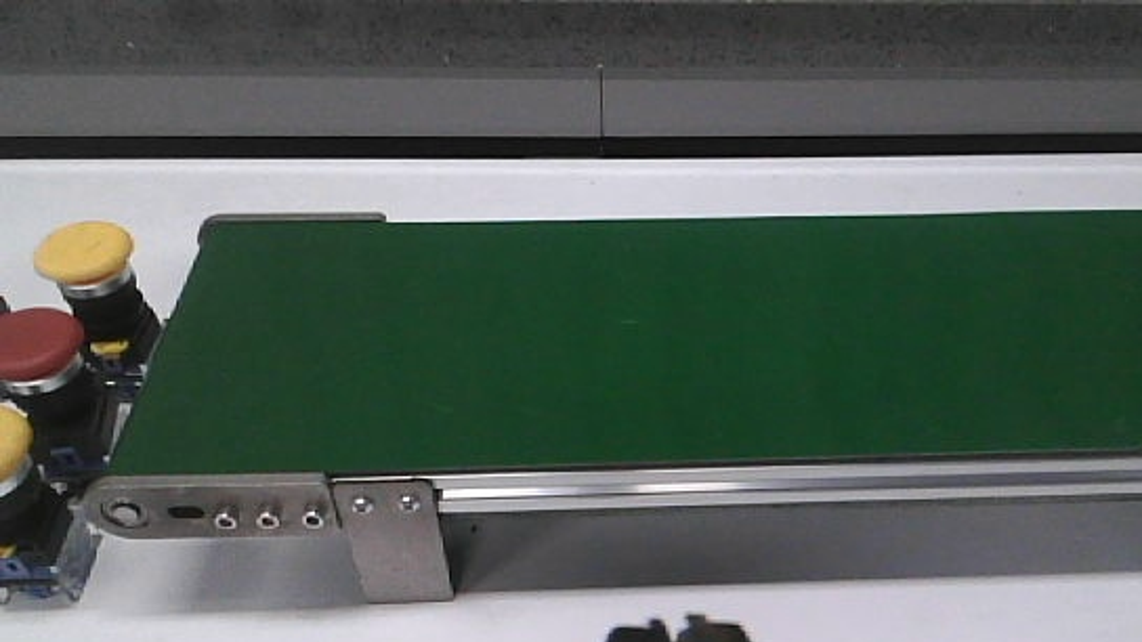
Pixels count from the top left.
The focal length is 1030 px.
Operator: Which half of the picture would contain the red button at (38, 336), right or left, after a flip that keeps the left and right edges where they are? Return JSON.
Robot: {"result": "left"}
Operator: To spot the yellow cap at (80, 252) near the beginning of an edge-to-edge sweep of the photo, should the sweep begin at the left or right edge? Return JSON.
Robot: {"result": "left"}
